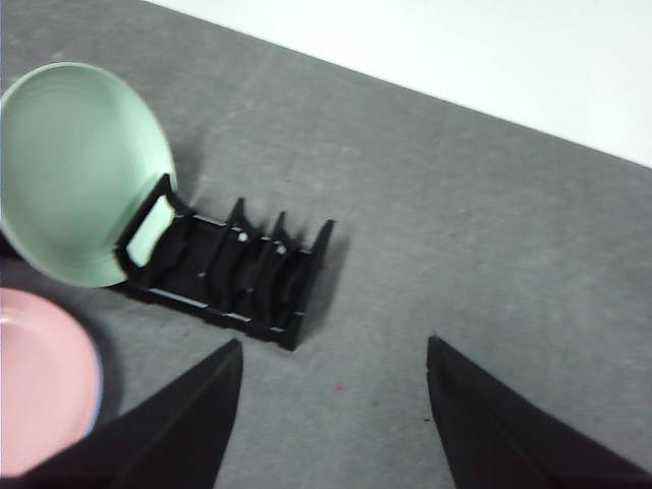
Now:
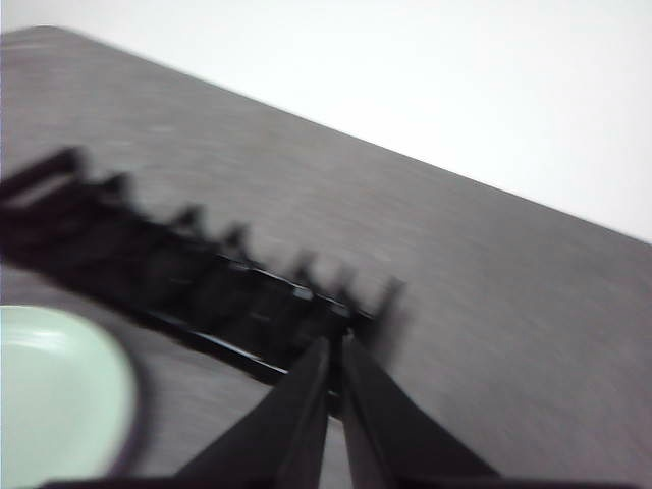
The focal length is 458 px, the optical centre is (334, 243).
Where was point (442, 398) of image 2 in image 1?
[375, 315]
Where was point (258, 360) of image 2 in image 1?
[207, 307]
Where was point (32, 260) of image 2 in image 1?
out of view
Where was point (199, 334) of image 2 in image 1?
[147, 290]
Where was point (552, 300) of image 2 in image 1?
[473, 208]
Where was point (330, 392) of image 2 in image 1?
[275, 329]
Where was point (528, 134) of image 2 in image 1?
[454, 37]
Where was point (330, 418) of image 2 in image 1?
[277, 349]
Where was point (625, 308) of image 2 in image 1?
[536, 207]
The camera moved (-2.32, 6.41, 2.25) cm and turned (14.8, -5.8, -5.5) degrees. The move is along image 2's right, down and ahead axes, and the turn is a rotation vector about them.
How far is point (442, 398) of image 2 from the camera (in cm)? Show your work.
Match in image 1: (375, 315)
Lens distortion: small
Without the rotation = (375, 315) rotated by (-14.8, 5.8, 5.5) degrees = (414, 453)
Shift in y = 453 - 398 = 55 px
Pixels from centre = 453 - 243 = 210 px
Depth = (focal length * move down - pixels from centre * move ahead) / shift = (458 * 6.41 - 210 * 2.25) / 55 = (2935.78 - 472.5) / 55 = 2463.28 / 55 = 44.8 cm
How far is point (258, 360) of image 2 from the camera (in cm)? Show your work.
Match in image 1: (207, 307)
Lens distortion: small
Without the rotation = (207, 307) rotated by (-14.8, 5.8, 5.5) degrees = (237, 421)
Shift in y = 421 - 360 = 61 px
Pixels from centre = 421 - 243 = 178 px
Depth = (focal length * move down - pixels from centre * move ahead) / shift = (458 * 6.41 - 178 * 2.25) / 61 = (2935.78 - 400.5) / 61 = 2535.28 / 61 = 41.6 cm
